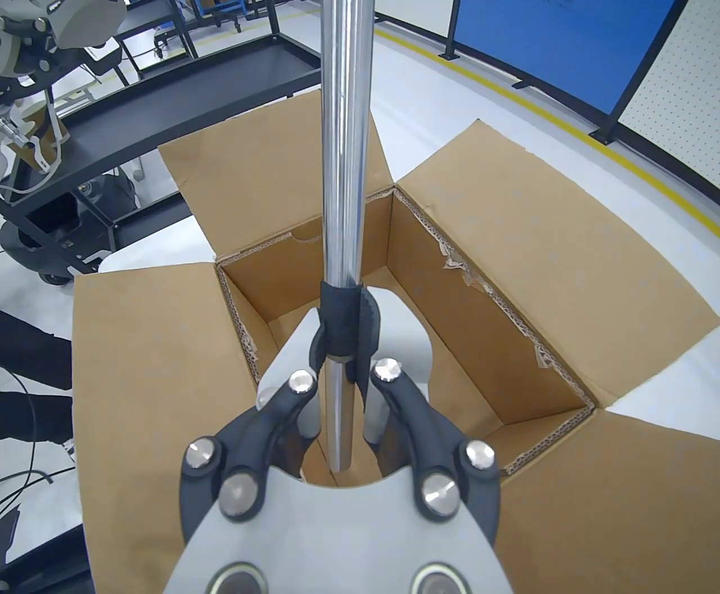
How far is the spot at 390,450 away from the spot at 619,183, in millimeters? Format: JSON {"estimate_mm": 2022}
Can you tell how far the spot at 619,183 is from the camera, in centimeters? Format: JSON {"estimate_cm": 134.7}
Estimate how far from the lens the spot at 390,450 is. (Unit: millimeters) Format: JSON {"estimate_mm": 79}
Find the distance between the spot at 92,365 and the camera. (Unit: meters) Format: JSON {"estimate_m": 0.193}
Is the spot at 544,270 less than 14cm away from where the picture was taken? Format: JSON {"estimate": false}
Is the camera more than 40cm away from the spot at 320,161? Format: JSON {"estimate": false}
